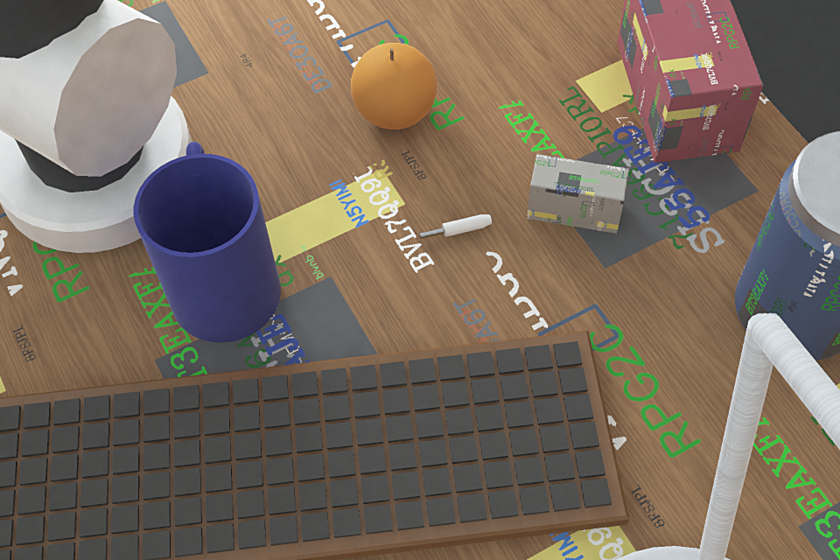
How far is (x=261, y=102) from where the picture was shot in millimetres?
882

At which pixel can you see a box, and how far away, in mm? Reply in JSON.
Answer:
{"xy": [689, 75], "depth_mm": 789}

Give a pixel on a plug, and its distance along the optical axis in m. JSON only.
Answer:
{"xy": [459, 226], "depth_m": 0.811}

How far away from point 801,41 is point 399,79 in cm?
129.8

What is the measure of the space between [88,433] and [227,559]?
123mm

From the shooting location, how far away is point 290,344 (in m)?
0.776

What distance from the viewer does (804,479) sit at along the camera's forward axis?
0.720m

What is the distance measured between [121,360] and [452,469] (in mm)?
236

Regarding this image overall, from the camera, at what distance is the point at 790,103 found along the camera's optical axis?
185.1 centimetres

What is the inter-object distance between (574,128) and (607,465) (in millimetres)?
273

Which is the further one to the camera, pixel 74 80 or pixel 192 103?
pixel 192 103

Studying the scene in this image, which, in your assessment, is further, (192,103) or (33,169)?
(192,103)

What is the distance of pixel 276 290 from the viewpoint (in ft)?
2.554

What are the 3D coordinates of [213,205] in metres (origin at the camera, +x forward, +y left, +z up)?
(0.766, 0.137, 0.050)

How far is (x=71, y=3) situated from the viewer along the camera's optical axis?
674 millimetres

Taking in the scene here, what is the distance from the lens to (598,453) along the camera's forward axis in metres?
0.713

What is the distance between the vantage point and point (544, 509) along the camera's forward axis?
69.6 centimetres

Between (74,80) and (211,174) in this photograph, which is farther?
(211,174)

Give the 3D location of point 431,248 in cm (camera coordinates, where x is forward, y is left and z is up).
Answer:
(81.3, -0.8, 2.2)
